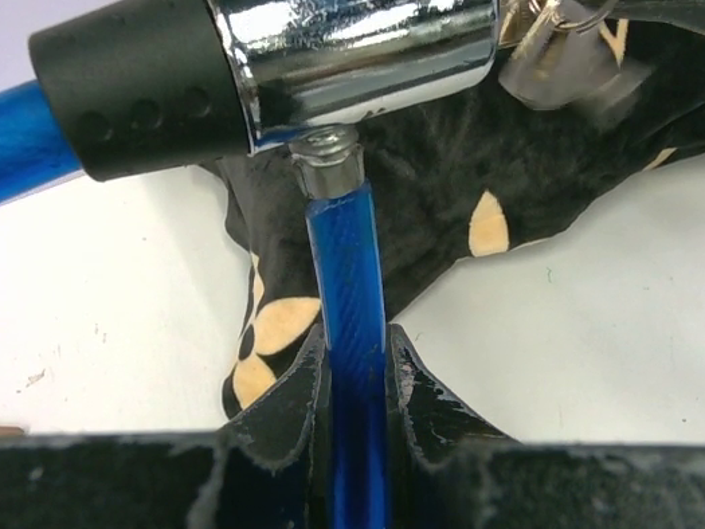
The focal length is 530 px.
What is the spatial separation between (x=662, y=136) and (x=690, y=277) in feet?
0.420

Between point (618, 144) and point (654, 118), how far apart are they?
3.9cm

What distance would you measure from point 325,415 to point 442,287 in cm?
40.7

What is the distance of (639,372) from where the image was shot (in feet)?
1.350

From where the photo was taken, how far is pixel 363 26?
6.6 cm

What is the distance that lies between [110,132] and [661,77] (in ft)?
1.559

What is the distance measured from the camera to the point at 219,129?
6.7 centimetres

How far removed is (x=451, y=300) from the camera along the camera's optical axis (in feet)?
1.564

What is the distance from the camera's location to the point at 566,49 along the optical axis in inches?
3.56

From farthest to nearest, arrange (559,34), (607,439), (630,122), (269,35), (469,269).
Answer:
(469,269) → (630,122) → (607,439) → (559,34) → (269,35)

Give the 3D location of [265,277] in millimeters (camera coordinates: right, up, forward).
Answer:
(-70, -10, 426)

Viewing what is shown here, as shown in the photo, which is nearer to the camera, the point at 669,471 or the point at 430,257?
the point at 669,471

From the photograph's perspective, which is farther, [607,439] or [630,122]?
[630,122]

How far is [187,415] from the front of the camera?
0.445m

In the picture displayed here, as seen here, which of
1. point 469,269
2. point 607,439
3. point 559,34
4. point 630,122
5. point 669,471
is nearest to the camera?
point 669,471

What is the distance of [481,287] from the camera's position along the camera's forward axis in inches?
18.90

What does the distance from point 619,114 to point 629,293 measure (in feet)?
0.508

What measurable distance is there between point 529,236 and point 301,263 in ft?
0.661

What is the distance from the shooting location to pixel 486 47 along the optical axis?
7.2 cm

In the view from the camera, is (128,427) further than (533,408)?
Yes

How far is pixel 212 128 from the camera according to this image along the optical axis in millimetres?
66

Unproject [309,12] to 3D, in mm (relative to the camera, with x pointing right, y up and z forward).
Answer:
(-5, 31, 65)

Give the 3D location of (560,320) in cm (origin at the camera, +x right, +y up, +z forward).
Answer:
(18.1, -4.9, 44.9)
